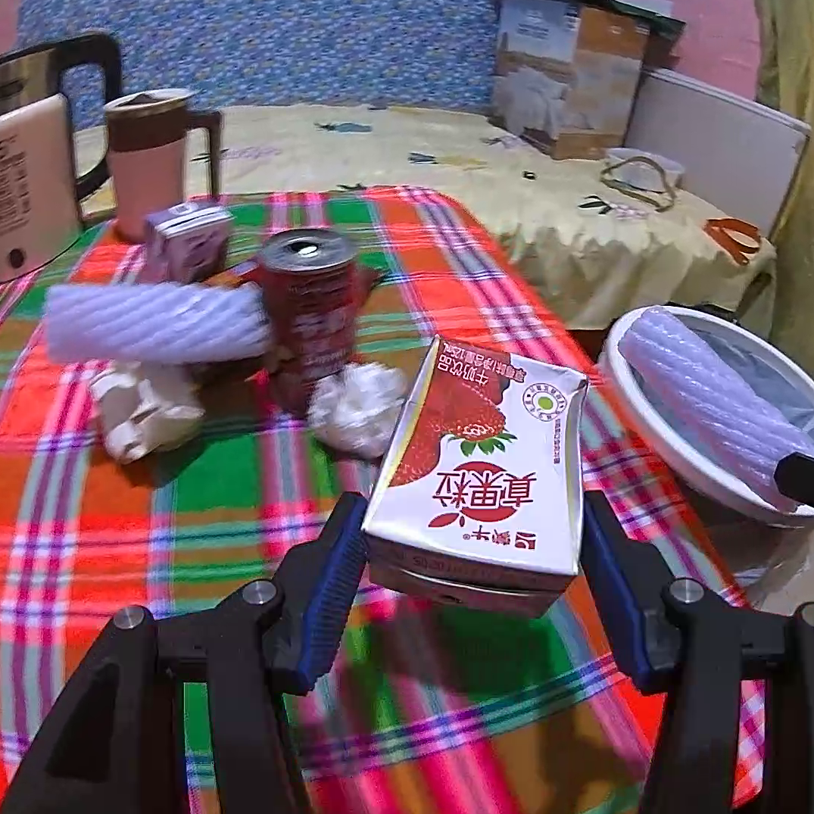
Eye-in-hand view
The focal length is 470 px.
<question>If a point cloud filter discards everything nearer than a cutoff distance, which of the mug or the tissue ball could survive while the other is cut?</question>
<answer>the mug</answer>
<question>If an object sitting exactly at the photo's centre swapped places with the mug, which way would the mug move, right or left?</question>
<answer>right</answer>
<question>To guide a person at the camera from the tissue ball to the mug, do I say go right or left?</question>
<answer>left</answer>
<question>If this picture were rotated 90 degrees counterclockwise, which of the mug or the tissue ball would be further left?</question>
<answer>the mug</answer>
